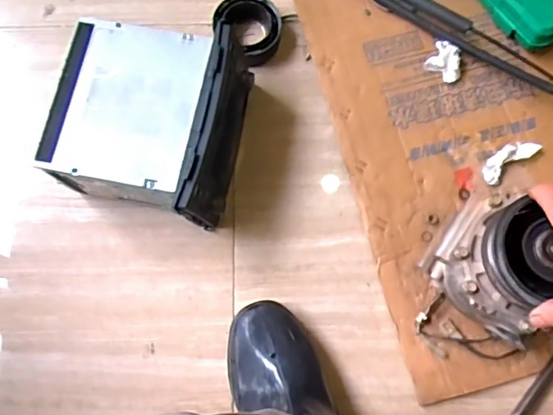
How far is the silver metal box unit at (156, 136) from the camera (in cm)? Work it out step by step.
Edge pixels: (227, 23), (173, 211)
Real size ≈ 21.9 cm
Apparent size = √((227 - 173)² + (211 - 23)²) = 196 px
Focal length ≈ 520 px
Depth = focal length × real size / apparent size = 520 × 21.9 / 196 = 58.1 cm
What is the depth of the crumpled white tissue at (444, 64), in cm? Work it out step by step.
Edge pixels: (426, 59), (460, 77)
Real size ≈ 4.7 cm
Apparent size = √((460 - 426)² + (77 - 59)²) = 38 px
Depth = focal length × real size / apparent size = 520 × 4.7 / 38 = 64.3 cm
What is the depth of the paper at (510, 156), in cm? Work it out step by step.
Edge pixels: (487, 184), (538, 143)
Real size ≈ 7.9 cm
Apparent size = √((538 - 487)² + (184 - 143)²) = 65 px
Depth = focal length × real size / apparent size = 520 × 7.9 / 65 = 63.2 cm
